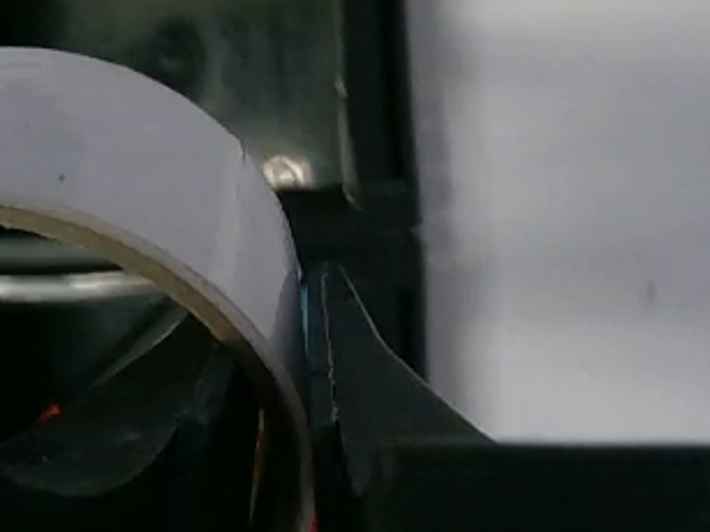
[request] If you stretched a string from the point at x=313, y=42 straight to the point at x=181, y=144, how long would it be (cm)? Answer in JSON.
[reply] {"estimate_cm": 19.6}
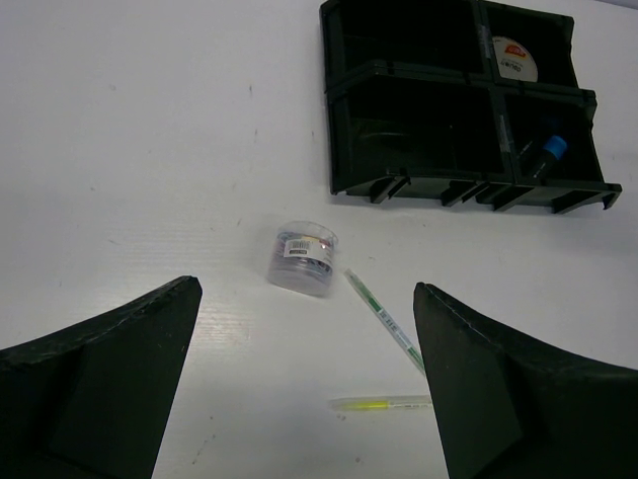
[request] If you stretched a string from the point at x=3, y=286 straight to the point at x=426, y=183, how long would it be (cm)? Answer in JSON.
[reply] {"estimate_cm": 39.6}
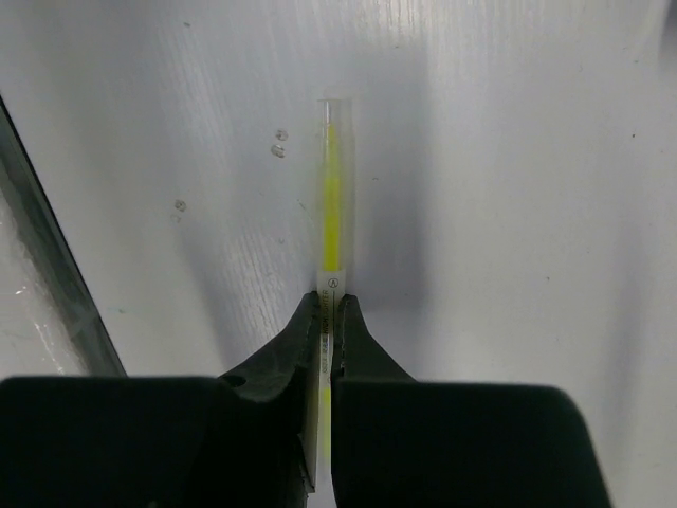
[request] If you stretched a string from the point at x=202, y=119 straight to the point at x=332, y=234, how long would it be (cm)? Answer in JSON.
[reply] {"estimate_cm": 5.5}
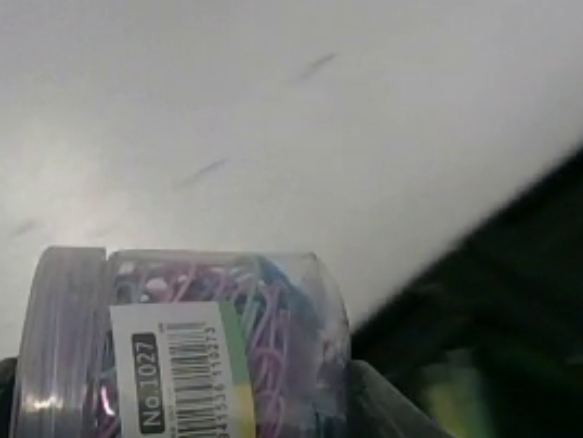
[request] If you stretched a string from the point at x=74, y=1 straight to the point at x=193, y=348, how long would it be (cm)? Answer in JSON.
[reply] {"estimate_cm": 22.2}
